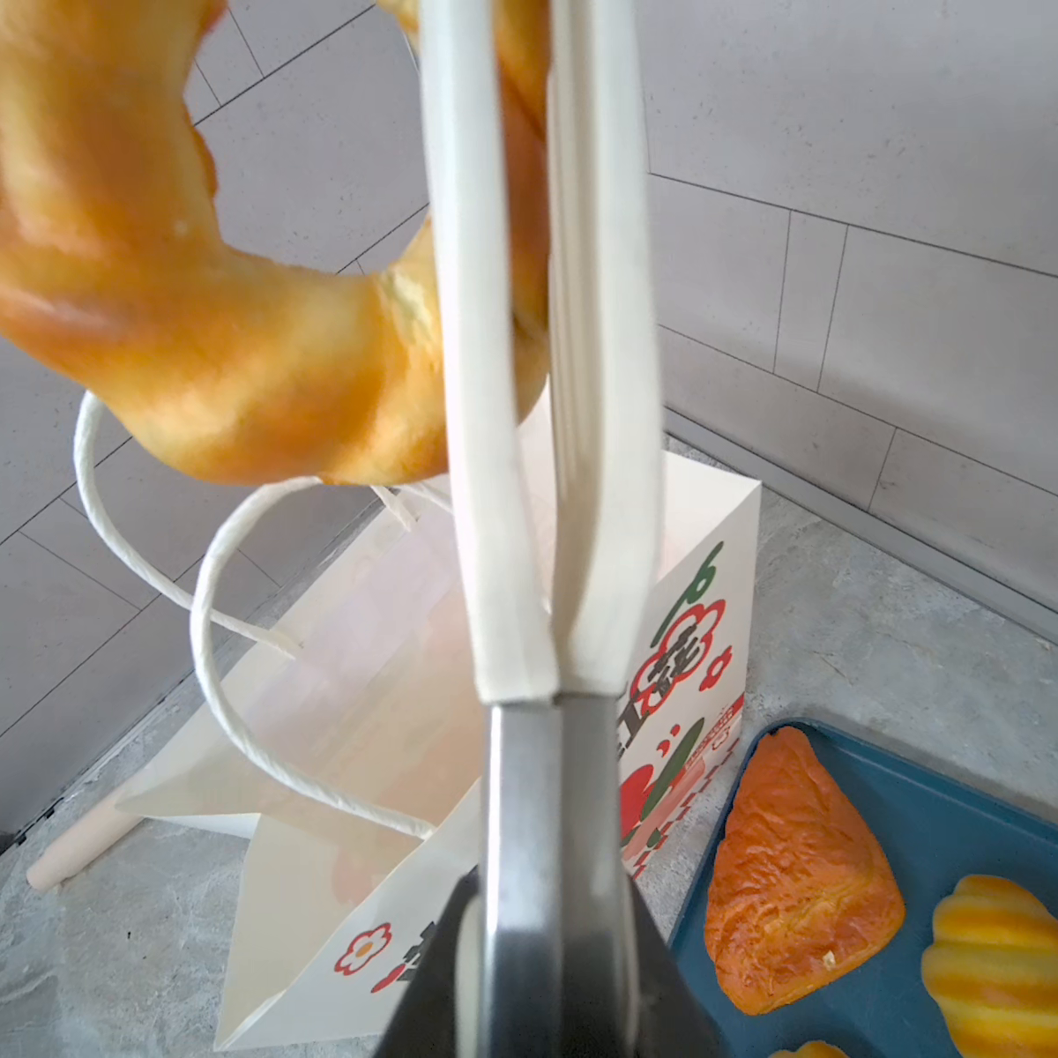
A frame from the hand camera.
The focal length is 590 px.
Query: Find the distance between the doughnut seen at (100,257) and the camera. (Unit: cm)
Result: approximately 9.7 centimetres
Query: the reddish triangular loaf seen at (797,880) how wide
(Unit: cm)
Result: approximately 10.1 centimetres
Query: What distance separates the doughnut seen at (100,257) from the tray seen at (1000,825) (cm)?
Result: approximately 45.6 centimetres
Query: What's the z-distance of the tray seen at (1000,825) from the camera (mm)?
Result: approximately 340 millimetres
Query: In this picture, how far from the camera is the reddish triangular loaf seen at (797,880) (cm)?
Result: approximately 31.7 centimetres
